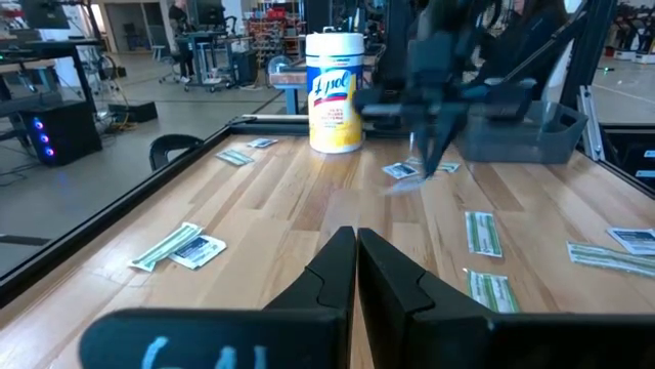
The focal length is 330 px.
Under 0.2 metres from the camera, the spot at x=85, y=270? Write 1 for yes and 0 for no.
0
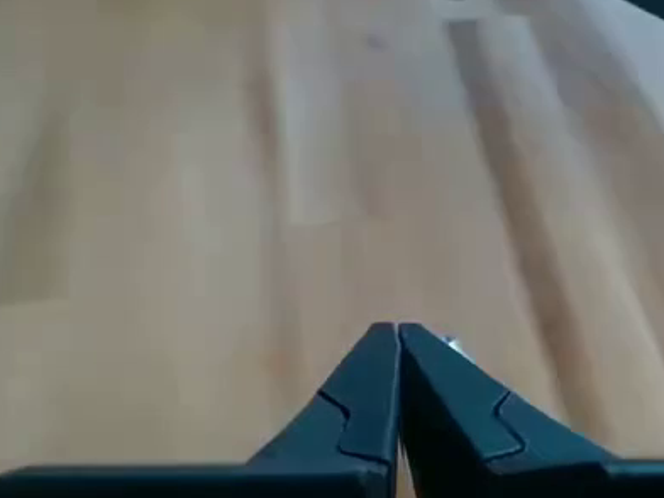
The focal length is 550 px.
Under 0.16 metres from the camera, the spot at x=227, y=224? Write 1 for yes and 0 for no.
0
